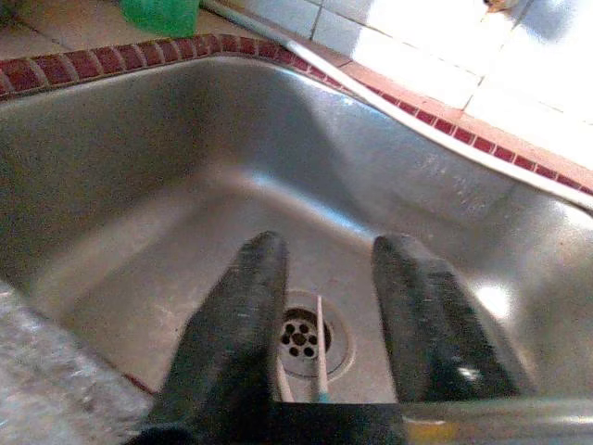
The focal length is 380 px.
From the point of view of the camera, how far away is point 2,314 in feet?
0.260

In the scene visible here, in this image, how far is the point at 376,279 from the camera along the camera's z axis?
0.315ft

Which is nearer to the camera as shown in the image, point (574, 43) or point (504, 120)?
point (574, 43)

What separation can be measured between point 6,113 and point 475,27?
0.389 meters

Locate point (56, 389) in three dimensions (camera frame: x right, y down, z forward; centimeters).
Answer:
(-4.6, 3.3, 7.1)

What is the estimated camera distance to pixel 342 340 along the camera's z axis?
12.73 inches

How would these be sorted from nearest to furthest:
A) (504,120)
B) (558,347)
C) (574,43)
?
(558,347) < (574,43) < (504,120)

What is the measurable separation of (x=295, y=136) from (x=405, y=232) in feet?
0.503

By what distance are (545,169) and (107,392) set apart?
14.88 inches

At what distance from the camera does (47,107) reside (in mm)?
212

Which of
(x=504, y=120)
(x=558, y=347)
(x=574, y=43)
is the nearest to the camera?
(x=558, y=347)

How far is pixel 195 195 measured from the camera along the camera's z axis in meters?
0.384

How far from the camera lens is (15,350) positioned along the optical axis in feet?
0.244

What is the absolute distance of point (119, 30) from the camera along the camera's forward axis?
27.9 centimetres

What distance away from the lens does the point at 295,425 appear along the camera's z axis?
5.5 centimetres

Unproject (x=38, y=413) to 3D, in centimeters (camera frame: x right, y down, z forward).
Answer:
(-4.6, 3.5, 6.7)

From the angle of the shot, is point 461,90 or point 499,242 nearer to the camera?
point 499,242

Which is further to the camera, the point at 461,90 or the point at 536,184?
the point at 461,90

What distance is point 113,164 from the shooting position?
278 millimetres

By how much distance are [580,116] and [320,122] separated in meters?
0.253

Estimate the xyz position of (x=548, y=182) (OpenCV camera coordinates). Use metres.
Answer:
(0.212, -0.031, 0.311)

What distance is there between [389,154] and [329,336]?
180 millimetres

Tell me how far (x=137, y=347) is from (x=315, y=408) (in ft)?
0.834
